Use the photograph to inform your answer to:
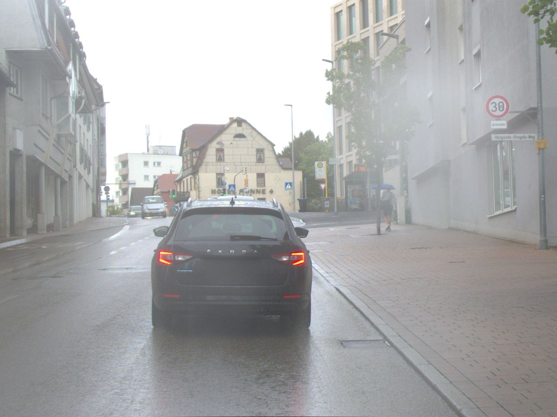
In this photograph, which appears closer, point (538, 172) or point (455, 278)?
point (455, 278)

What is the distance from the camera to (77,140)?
58219 millimetres

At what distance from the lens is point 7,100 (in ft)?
153

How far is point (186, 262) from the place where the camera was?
12.2m

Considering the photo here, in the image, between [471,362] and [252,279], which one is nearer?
[471,362]

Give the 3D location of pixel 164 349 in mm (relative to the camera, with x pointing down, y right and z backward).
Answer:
(1406, -1140, -11924)

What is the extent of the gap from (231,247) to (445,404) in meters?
3.86

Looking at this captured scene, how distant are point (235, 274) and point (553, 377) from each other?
147 inches

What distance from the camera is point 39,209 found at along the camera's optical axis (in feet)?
200

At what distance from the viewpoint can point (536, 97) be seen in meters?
30.0

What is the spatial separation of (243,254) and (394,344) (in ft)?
6.01

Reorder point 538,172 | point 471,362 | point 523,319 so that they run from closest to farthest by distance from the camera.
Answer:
point 471,362 → point 523,319 → point 538,172

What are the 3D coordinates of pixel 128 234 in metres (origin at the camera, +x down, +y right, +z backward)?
(0.26, -1.52, -12.10)

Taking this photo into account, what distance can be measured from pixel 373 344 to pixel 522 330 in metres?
1.57

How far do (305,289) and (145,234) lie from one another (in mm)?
1728

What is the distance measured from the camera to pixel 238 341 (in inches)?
484

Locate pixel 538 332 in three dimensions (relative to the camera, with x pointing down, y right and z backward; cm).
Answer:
(128, 271, -1247)

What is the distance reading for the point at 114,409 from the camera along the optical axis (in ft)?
27.9

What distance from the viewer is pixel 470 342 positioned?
11805mm

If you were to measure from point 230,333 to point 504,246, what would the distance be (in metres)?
20.1

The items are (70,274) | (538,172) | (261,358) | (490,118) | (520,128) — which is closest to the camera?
(261,358)

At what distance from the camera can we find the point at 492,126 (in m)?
35.3

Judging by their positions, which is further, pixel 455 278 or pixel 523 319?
pixel 455 278
